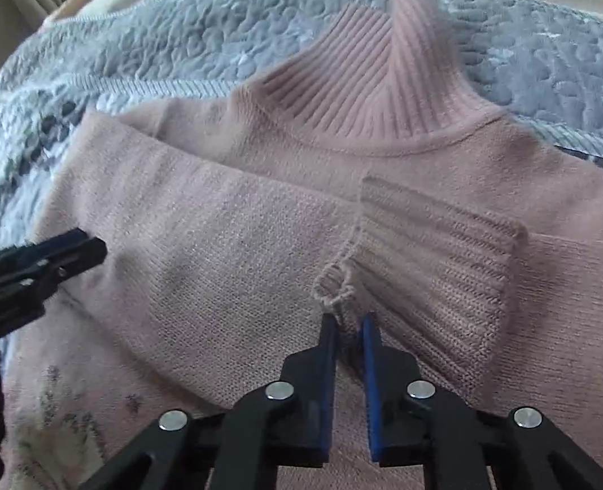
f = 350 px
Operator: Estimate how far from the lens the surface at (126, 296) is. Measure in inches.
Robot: Relative to the camera, the surface at (126, 296) sits at a depth of 7.9 in.
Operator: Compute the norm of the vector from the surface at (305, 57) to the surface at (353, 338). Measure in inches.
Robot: The surface at (353, 338) lies at a distance from the surface at (305, 57) of about 8.0 in.
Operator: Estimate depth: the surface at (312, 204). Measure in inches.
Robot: The scene depth at the surface at (312, 204) is 7.6 in.
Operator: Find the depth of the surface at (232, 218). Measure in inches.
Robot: In camera coordinates, the surface at (232, 218) has a depth of 8.0 in.
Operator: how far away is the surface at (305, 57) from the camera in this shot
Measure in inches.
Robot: The scene depth at the surface at (305, 57) is 9.2 in.
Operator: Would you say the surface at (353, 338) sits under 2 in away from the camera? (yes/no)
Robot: no
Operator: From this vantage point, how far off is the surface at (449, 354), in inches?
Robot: The range from the camera to the surface at (449, 354) is 5.0 in.
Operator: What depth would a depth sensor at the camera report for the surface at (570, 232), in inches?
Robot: Looking through the camera, the surface at (570, 232) is about 5.3 in away.
